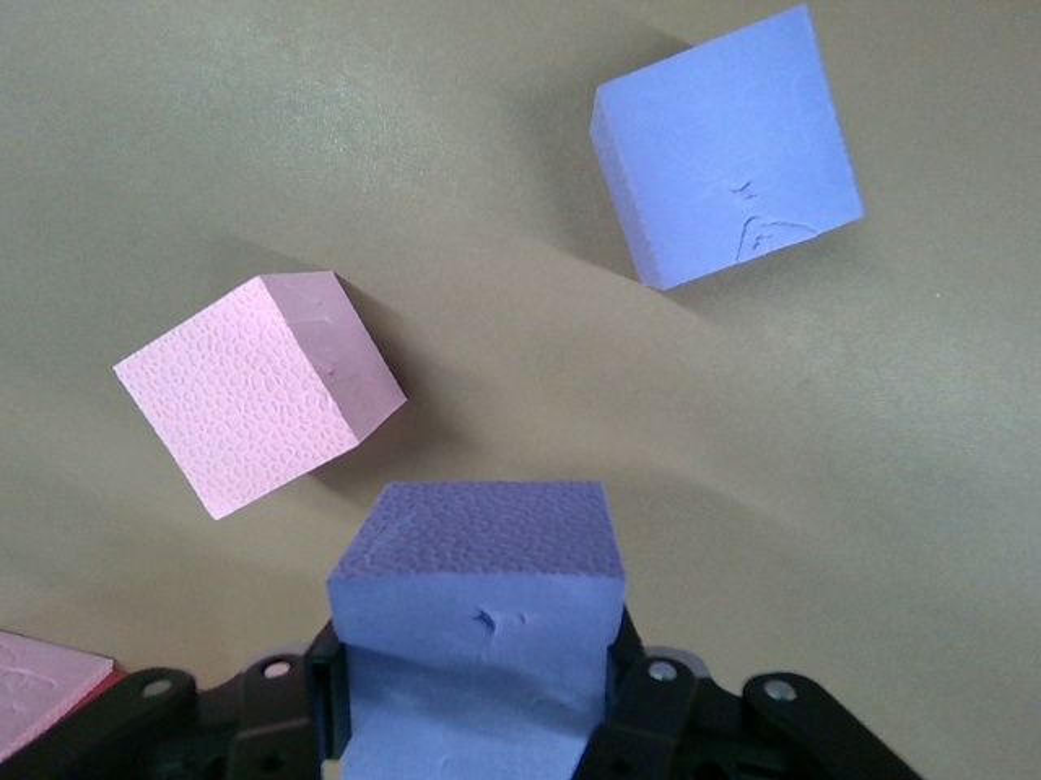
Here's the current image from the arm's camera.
To grasp the pink block at (272,382), the gripper must open about 8.2 centimetres.
The z-distance from the camera to the purple foam cube at (721,150) is 17.7 centimetres.
